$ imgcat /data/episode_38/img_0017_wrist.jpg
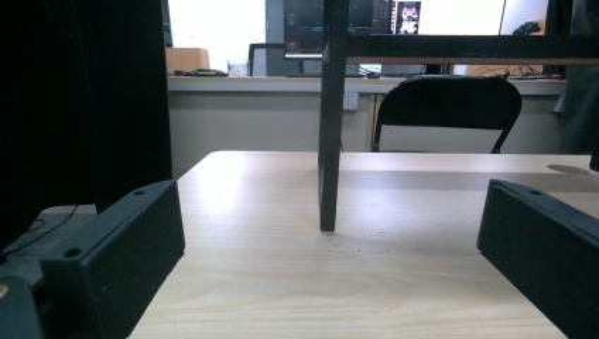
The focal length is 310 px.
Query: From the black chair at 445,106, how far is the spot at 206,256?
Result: about 0.951 meters
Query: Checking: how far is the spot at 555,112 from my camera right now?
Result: about 1.405 meters
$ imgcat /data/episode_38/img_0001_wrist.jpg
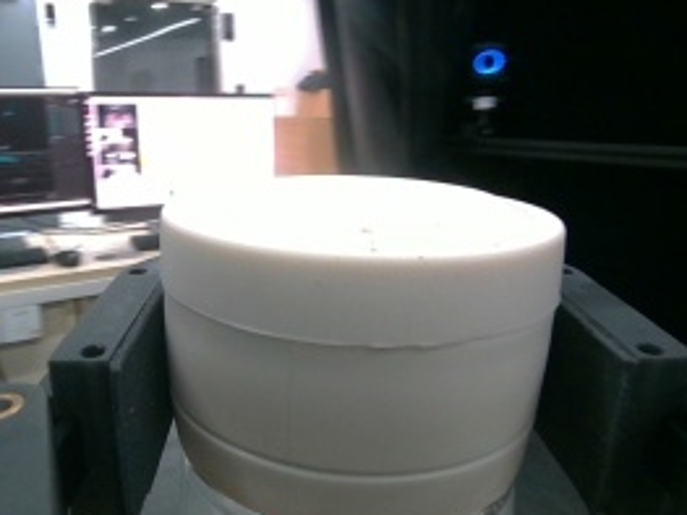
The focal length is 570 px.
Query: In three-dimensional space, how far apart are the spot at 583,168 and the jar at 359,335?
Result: about 1.364 meters
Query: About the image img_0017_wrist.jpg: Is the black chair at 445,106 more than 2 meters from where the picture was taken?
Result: nope
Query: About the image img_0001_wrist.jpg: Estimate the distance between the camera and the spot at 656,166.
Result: about 1.121 meters
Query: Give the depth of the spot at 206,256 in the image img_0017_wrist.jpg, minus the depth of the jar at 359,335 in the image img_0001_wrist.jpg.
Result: 0.187 meters
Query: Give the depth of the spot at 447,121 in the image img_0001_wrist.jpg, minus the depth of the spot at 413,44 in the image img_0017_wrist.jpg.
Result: 1.256 meters
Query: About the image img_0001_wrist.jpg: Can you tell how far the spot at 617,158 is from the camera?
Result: about 1.175 meters
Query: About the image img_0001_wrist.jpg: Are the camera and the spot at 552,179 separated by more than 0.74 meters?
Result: yep
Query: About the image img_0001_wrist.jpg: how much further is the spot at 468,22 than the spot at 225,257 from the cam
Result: about 1.412 meters
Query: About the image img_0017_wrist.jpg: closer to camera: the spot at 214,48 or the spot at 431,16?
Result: the spot at 431,16
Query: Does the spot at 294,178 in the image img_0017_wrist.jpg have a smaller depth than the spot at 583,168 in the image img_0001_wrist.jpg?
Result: yep
